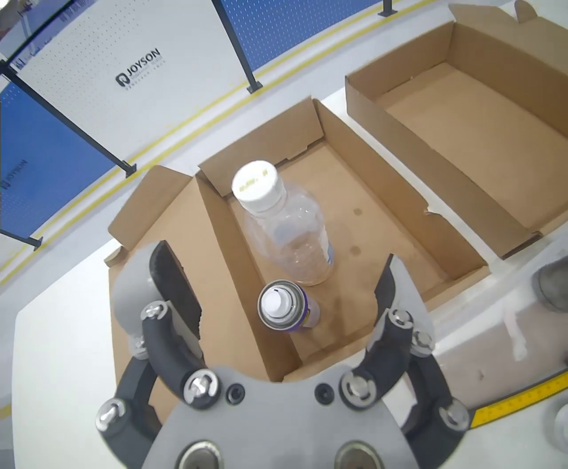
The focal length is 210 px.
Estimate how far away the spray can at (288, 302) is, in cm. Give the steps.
Actual size ≈ 4.2 cm
Edge pixels: (288, 280), (288, 331)
Size in the image = 331 − 280 = 51 px
Distance from the camera = focal length × actual size ÷ size in the image = 210 × 4.2 ÷ 51 = 17.3 cm
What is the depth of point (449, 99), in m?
0.315
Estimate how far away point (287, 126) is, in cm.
32.5
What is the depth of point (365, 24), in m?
1.798
